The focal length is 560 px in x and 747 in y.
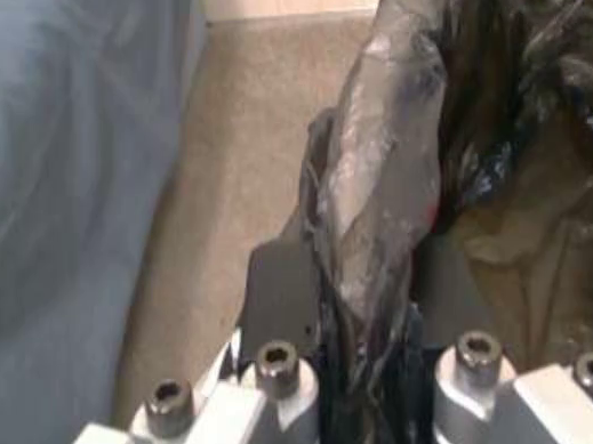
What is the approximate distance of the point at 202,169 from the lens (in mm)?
760

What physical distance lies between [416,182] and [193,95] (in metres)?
0.760

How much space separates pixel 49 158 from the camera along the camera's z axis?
1.392 feet

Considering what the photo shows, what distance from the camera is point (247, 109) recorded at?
81.0cm

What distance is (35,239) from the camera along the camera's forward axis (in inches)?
16.06

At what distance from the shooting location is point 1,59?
0.412 meters

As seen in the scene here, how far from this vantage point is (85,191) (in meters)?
0.463

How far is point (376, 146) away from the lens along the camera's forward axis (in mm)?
123

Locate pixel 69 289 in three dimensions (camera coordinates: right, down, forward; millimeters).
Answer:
(-177, 40, 436)

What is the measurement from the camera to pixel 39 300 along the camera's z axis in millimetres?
407

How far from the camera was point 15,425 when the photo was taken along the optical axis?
0.378 meters

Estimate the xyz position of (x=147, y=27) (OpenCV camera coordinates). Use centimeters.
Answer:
(-15.7, -15.4, 59.0)

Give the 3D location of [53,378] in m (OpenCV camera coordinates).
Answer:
(-0.178, 0.086, 0.411)

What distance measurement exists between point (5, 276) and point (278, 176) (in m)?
0.391
